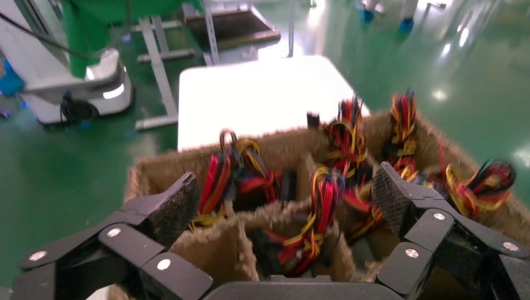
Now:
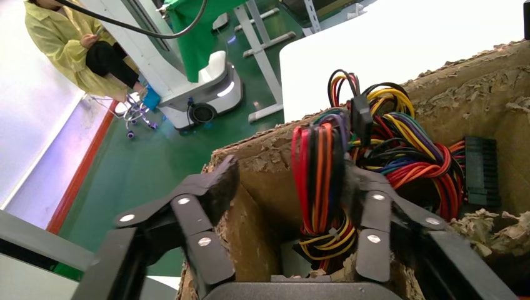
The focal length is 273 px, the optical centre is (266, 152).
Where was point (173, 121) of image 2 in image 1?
[37, 113]
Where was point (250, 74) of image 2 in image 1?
[143, 81]
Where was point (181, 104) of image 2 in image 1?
[54, 97]
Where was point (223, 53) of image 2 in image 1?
[116, 53]
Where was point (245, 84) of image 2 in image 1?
[136, 89]
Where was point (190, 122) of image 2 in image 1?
[63, 118]
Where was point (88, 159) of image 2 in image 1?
out of view
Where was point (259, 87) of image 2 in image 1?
[150, 95]
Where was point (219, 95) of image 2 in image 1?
[104, 96]
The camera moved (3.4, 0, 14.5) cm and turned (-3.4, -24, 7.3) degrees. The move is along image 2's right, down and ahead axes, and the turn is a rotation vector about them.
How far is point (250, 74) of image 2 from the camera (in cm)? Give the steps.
In image 1: (143, 81)
Lens distortion: small
Corrected for the turn = (143, 81) rotated by (3.4, 24, -7.3) degrees = (256, 79)
Shift in x = 256 - 250 = 6 px, too small to triangulate
Estimated depth ≈ 236.8 cm
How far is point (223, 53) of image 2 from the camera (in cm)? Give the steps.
In image 1: (116, 53)
Lens distortion: small
Corrected for the turn = (116, 53) rotated by (3.4, 24, -7.3) degrees = (231, 59)
Shift in x = 231 - 223 = 8 px, too small to triangulate
Estimated depth ≈ 205.0 cm
